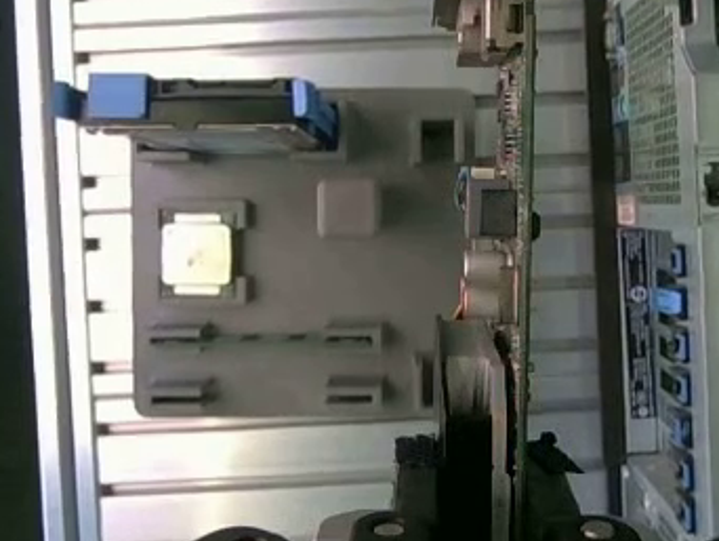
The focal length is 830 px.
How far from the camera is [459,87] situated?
0.51 m

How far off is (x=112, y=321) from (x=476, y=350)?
43.9cm

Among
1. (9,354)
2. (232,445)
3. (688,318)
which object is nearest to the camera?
(688,318)

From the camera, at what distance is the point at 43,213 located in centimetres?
53.8

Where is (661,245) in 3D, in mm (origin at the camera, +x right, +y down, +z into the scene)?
(160, -13, 426)

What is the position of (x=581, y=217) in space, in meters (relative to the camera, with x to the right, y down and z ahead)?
(0.140, -0.033, 0.512)

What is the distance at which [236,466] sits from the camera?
0.55m

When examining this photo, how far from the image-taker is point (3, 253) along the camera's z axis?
140.1 cm

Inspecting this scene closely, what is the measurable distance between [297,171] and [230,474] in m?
0.20

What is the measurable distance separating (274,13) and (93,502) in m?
0.33

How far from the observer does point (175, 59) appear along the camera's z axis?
1.738 ft

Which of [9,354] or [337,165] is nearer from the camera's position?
[337,165]

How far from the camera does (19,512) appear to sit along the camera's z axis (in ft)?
4.70

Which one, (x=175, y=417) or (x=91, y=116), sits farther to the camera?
(x=175, y=417)

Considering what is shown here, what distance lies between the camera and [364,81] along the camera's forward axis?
51.9 centimetres

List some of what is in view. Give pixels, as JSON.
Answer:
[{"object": "gpu", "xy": [505, 205]}]

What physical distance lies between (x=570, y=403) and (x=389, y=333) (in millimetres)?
123

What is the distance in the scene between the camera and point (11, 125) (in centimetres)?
138.1
